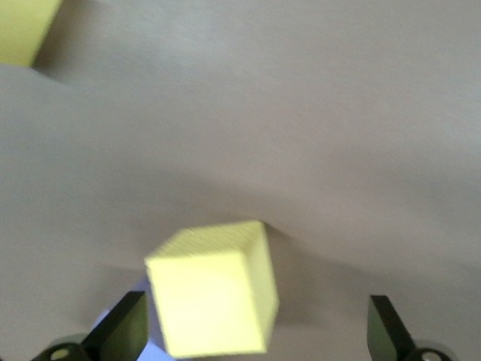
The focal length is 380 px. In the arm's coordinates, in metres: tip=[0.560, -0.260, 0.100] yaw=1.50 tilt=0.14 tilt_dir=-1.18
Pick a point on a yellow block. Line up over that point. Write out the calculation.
Yellow block: pixel (213, 289)
Going straight down, the gripper lands at: (285, 237)
Error right in the picture ≈ -0.035 m
Error up in the picture ≈ -0.014 m
Picture right, in the arm's axes = (cos(yaw), sin(yaw)) = (cos(1.50), sin(1.50)) = (0.071, 0.997)
Picture up, in the arm's axes = (-sin(yaw), cos(yaw)) = (-0.997, 0.071)
Move = error right × picture right + error up × picture up = -0.035 × (0.071, 0.997) + (-0.014) × (-0.997, 0.071) = (0.011, -0.036) m
Target = tip + move = (0.560, -0.260) + (0.011, -0.036) = (0.571, -0.296) m
Distance to move = √(0.011² + (-0.036)²) = 0.038 m
Lined up before the move (within 0.02 m)? 0.038 ≥ 0.02, so no
